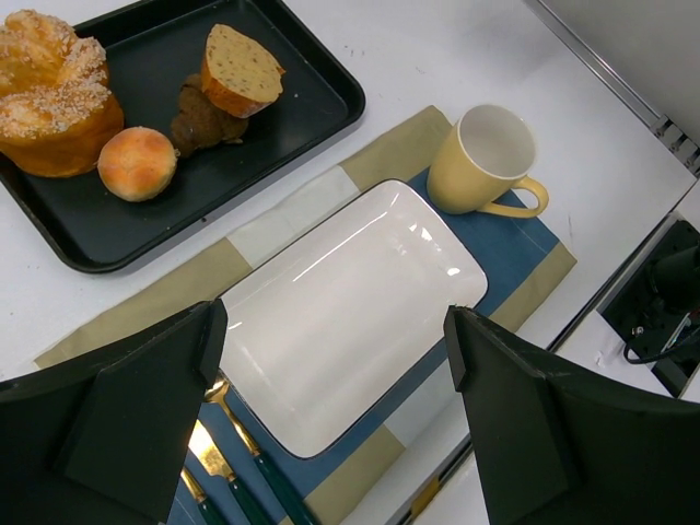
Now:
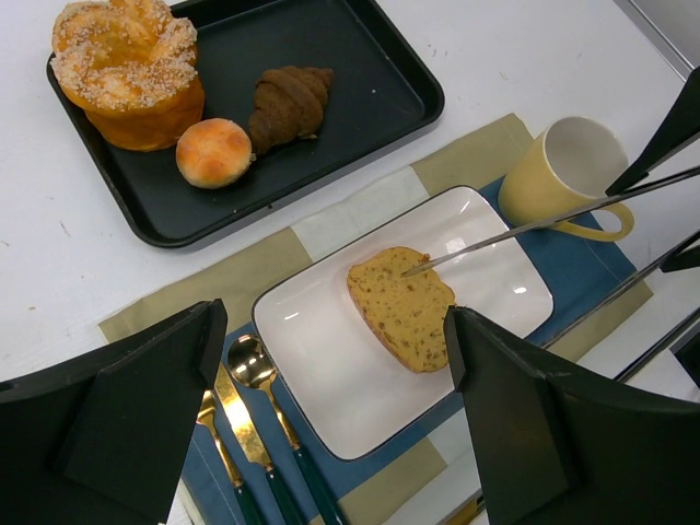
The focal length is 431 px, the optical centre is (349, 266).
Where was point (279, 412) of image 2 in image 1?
[236, 422]
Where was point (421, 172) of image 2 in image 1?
[350, 170]
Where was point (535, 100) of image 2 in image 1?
[451, 91]
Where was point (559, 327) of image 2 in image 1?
[495, 302]
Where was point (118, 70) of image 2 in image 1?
[24, 96]
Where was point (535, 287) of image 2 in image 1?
[468, 267]
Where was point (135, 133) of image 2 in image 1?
[51, 160]
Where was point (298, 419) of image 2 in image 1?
[254, 426]
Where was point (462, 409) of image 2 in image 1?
[414, 392]
